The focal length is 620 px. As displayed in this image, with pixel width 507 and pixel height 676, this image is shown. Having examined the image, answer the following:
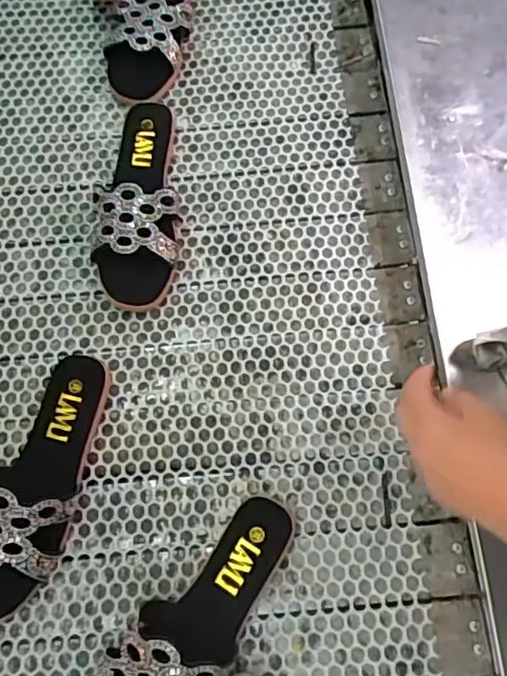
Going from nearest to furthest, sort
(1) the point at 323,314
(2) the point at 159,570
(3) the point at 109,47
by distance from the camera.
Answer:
1. (2) the point at 159,570
2. (1) the point at 323,314
3. (3) the point at 109,47

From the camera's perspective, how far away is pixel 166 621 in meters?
0.527

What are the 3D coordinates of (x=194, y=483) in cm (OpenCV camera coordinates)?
(-5.6, 13.9, 58.9)

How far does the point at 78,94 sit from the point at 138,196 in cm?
20.8

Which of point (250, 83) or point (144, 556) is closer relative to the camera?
point (144, 556)

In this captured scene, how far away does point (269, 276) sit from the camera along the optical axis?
2.148 feet

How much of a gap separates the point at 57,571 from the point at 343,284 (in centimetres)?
39.3

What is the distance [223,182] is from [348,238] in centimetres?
15.5

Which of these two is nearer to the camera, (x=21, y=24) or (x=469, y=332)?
(x=469, y=332)

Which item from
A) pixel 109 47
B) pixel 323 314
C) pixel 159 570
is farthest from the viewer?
pixel 109 47

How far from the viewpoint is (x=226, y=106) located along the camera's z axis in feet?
2.384

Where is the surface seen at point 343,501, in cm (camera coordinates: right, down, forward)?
(8.5, 15.4, 58.2)

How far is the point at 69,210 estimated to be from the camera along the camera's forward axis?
0.685m

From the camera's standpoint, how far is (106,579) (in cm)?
56.3

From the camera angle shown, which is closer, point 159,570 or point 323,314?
point 159,570

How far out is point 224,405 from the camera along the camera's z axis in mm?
612

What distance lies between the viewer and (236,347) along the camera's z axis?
62.9cm

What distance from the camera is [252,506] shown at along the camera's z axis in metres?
0.561

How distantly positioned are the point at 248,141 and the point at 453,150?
9.01 inches

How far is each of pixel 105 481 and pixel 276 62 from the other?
52.1 cm

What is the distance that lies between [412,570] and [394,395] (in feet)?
0.531

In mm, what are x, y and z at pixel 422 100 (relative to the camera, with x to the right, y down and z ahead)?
(186, -262, 674)

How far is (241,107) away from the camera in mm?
726
